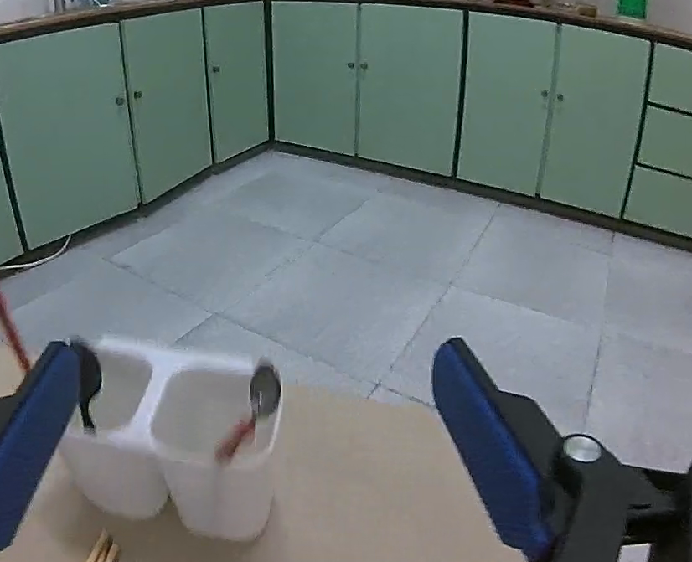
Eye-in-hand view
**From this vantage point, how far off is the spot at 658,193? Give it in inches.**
approx. 65.1 inches

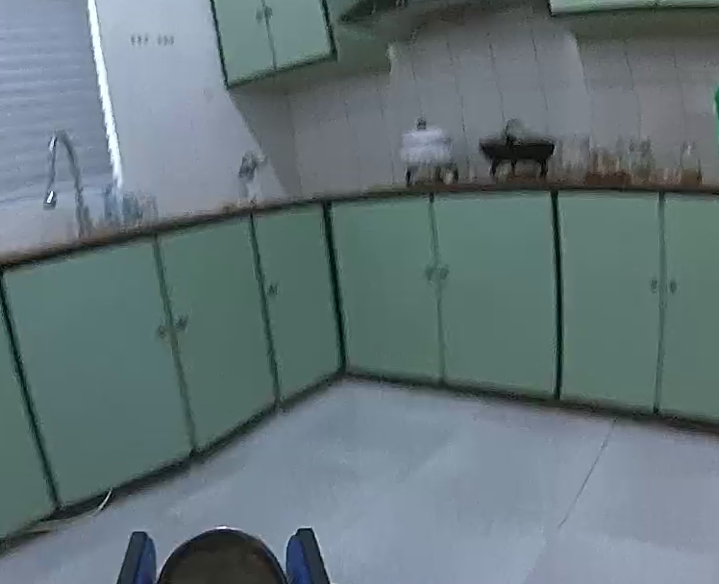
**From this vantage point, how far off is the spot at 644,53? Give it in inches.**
approx. 78.3 inches

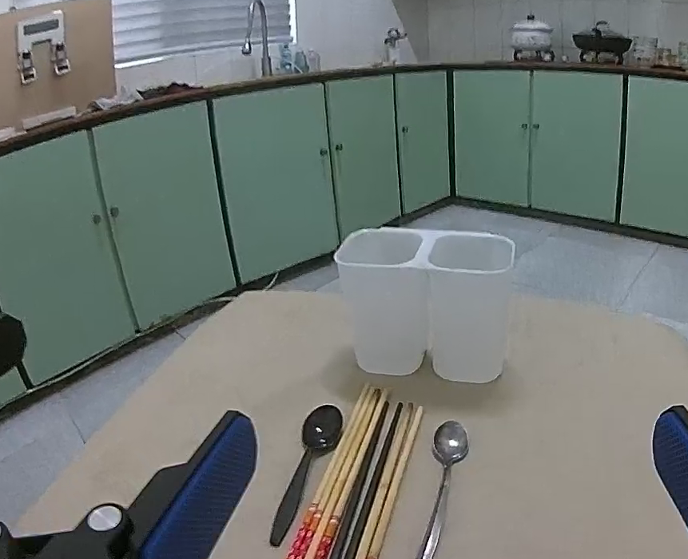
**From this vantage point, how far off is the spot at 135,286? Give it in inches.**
approx. 59.0 inches

